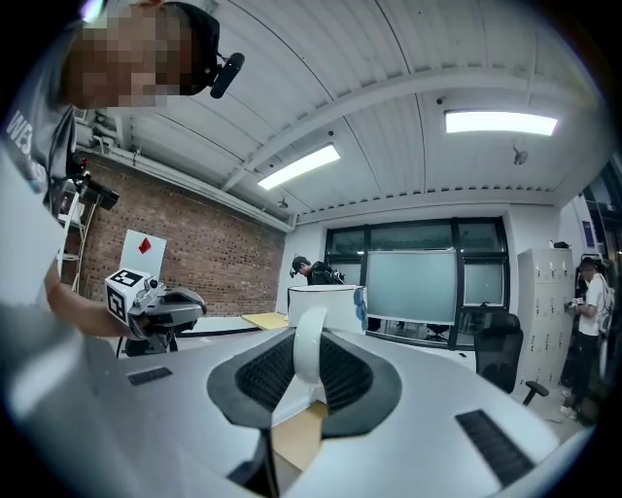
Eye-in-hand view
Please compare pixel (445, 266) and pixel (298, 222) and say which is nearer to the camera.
Pixel (445, 266)
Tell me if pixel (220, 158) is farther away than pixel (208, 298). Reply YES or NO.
NO
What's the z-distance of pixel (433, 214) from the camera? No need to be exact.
2.1 m
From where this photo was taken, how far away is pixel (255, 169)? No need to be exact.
2.2 m
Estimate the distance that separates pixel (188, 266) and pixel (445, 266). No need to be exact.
4.5 m
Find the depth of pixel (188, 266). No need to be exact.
2.2 m
